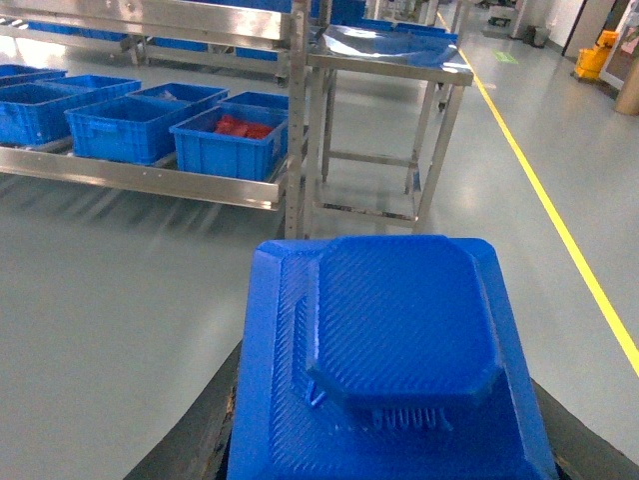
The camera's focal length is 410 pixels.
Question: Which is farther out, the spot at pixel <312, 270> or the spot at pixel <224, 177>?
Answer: The spot at pixel <224, 177> is further away.

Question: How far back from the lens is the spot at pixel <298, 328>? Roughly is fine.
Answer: The camera is 66 mm from the spot at pixel <298, 328>.

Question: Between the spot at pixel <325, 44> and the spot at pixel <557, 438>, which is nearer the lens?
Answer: the spot at pixel <557, 438>

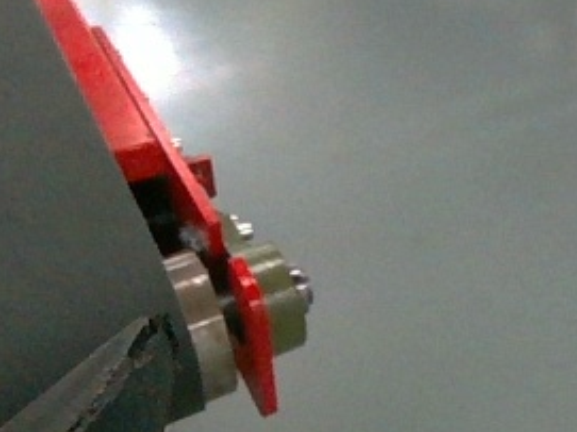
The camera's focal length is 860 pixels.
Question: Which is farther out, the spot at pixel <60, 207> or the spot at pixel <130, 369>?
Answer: The spot at pixel <60, 207> is further away.

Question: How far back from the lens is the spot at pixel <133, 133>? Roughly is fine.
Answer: The camera is 596 mm from the spot at pixel <133, 133>.

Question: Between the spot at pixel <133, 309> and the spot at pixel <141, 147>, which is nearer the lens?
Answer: the spot at pixel <133, 309>

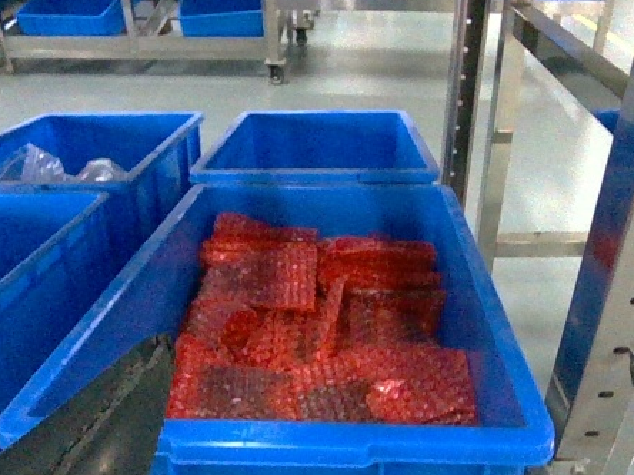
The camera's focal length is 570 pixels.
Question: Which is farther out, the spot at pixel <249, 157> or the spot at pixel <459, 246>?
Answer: The spot at pixel <249, 157> is further away.

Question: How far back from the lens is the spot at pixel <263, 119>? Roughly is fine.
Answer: The camera is 1220 mm from the spot at pixel <263, 119>.

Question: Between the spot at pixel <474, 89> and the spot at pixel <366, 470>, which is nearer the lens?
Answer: the spot at pixel <366, 470>

